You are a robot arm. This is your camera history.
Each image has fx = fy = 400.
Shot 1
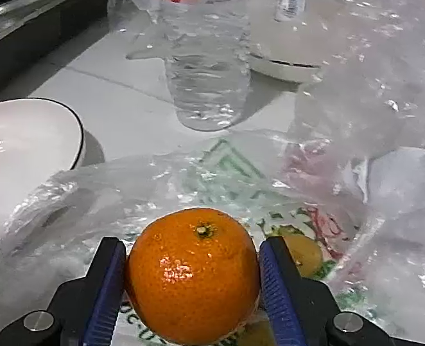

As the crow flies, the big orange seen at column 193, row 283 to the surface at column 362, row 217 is 122mm.
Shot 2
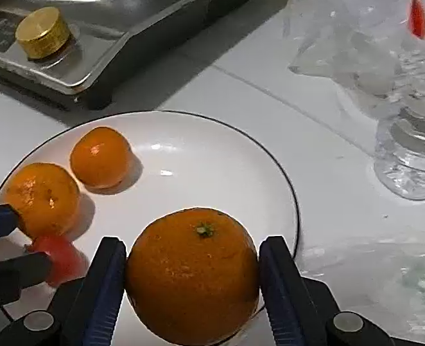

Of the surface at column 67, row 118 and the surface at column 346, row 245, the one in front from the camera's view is the surface at column 346, row 245.
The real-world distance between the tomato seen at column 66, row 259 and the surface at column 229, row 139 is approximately 126mm.
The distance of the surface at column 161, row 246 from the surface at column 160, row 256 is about 3mm.
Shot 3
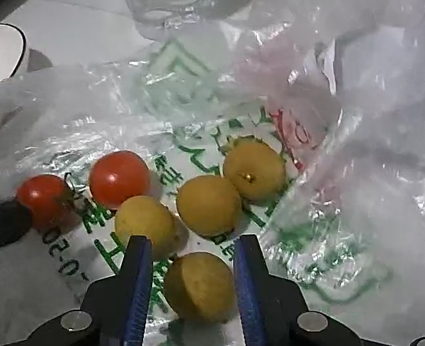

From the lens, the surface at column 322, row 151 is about 148mm away.
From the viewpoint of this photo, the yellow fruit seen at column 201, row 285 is 130mm away.
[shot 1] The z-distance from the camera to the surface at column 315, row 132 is 237mm.
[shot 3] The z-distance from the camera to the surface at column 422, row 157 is 142mm.
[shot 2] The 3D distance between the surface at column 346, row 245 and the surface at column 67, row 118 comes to 242mm.
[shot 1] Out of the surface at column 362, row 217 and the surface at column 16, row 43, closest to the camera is the surface at column 362, row 217.
